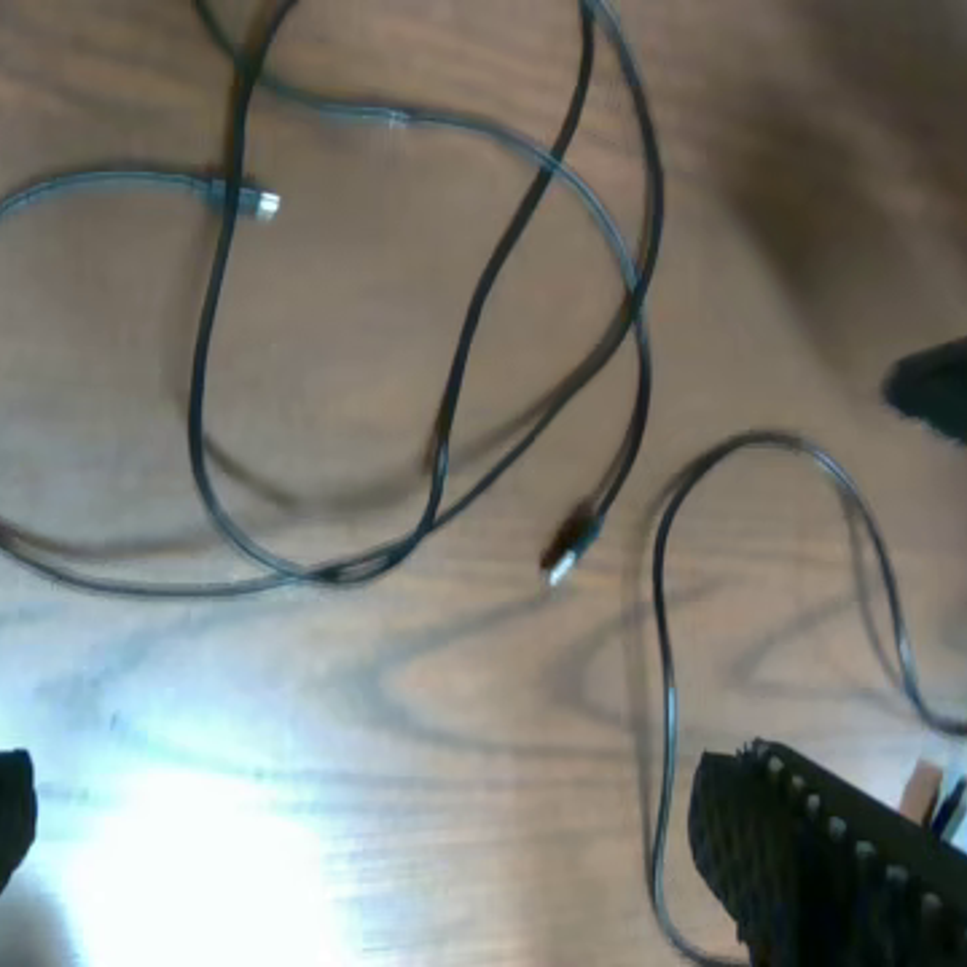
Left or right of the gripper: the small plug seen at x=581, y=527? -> Right.
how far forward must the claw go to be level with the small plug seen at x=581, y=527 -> Around 27.1 centimeters.
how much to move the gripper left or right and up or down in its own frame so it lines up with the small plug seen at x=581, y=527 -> 9.5 centimeters right and 11.7 centimeters down.
